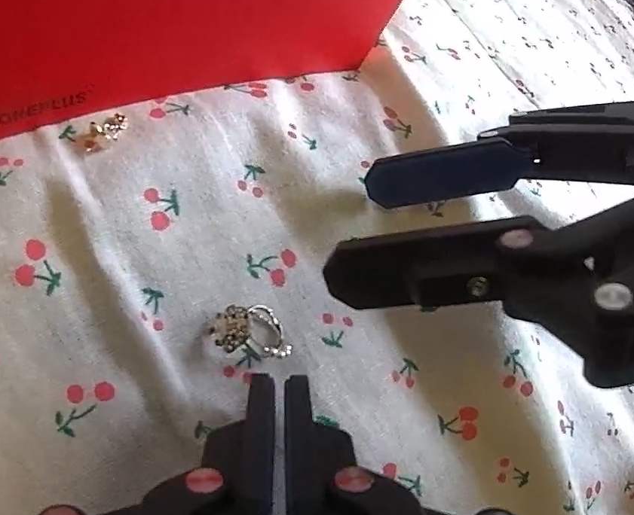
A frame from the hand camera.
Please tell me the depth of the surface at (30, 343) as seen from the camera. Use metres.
0.106
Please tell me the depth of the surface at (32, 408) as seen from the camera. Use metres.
0.098
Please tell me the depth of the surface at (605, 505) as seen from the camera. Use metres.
0.161
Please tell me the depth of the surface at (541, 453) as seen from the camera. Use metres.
0.146
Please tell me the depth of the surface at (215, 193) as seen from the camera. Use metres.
0.150
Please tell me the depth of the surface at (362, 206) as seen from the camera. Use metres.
0.173
